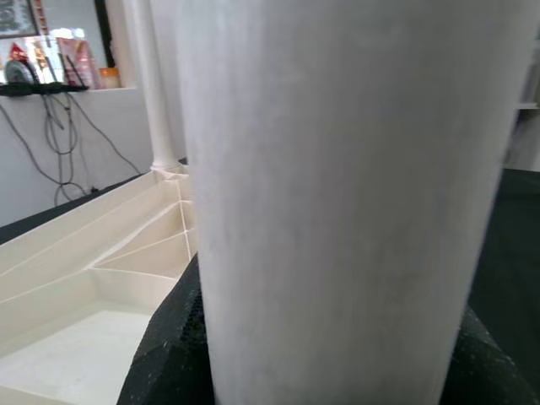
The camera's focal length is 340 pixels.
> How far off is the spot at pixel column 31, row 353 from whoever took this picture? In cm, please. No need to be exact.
24cm
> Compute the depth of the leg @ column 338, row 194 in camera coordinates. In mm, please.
47mm
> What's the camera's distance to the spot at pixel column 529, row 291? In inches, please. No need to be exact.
12in
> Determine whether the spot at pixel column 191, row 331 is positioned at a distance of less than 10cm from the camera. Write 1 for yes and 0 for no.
1
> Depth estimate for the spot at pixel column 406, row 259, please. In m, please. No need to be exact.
0.05m
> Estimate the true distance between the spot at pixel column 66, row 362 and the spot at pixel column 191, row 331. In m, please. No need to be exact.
0.23m
